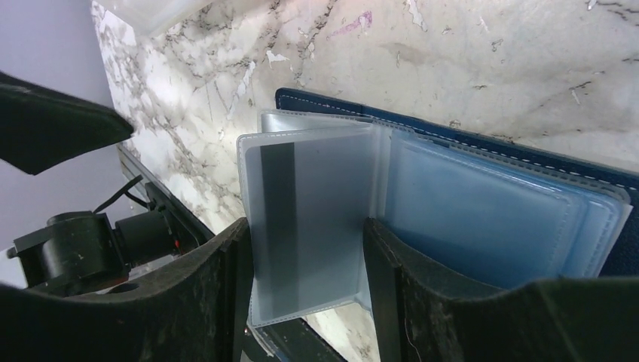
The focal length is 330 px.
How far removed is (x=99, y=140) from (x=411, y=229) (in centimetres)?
13.3

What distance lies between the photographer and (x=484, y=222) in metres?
0.10

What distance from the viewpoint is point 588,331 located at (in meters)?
0.03

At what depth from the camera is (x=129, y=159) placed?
22.31 inches

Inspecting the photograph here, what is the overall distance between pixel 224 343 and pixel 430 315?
68 millimetres

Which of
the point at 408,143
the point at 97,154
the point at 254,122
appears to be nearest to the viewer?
the point at 408,143

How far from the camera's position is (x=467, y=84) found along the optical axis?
4.11 inches

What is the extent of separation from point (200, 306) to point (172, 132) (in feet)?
1.00

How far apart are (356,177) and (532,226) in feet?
0.20

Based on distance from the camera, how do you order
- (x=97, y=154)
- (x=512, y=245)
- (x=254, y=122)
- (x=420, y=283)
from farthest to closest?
(x=97, y=154) > (x=254, y=122) > (x=512, y=245) > (x=420, y=283)

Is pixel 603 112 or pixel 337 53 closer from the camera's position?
pixel 603 112

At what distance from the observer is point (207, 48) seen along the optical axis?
0.764 ft

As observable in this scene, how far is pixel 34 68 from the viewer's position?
496 millimetres

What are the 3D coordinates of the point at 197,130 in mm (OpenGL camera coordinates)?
(-111, 46, -291)

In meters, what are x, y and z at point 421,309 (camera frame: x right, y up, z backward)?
(0.019, -0.024, -0.062)

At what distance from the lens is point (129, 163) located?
0.58 metres

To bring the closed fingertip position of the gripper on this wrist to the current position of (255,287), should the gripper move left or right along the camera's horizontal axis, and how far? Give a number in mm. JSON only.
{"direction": "left", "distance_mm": 22}

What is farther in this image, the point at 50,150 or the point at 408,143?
the point at 50,150

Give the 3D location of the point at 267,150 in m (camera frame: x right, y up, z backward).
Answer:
(-0.020, 0.012, -0.118)

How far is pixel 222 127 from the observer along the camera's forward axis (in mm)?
249

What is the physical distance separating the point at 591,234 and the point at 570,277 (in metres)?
0.01

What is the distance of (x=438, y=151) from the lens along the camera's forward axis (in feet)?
0.36

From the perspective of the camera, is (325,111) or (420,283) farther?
(325,111)

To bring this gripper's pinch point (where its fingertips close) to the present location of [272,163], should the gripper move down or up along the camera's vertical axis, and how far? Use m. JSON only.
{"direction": "up", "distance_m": 0.026}

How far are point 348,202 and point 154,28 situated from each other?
7.27 inches

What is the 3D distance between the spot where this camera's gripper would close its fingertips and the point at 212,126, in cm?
15.4

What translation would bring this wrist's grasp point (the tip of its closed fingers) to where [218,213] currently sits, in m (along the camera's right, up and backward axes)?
(-0.093, -0.010, -0.160)
